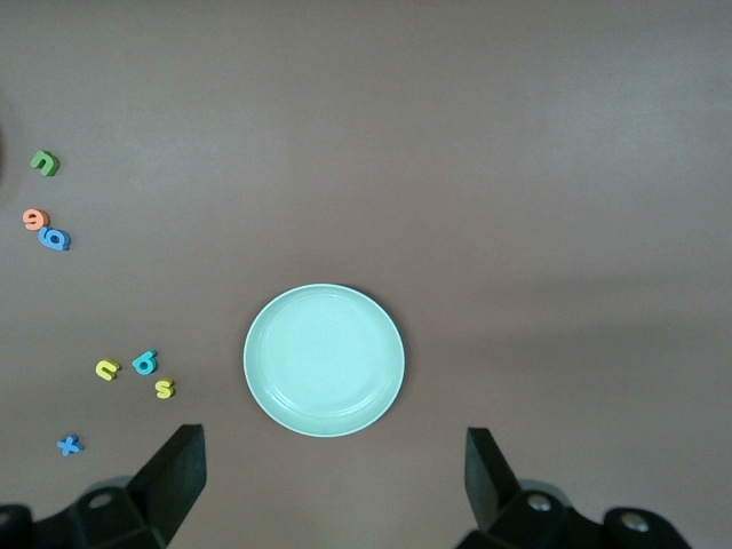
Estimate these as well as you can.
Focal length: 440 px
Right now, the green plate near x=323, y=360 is 40.8 centimeters from the gripper tips.
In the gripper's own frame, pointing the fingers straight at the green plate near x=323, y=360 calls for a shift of 4.4 centimeters left and 9.4 centimeters down.
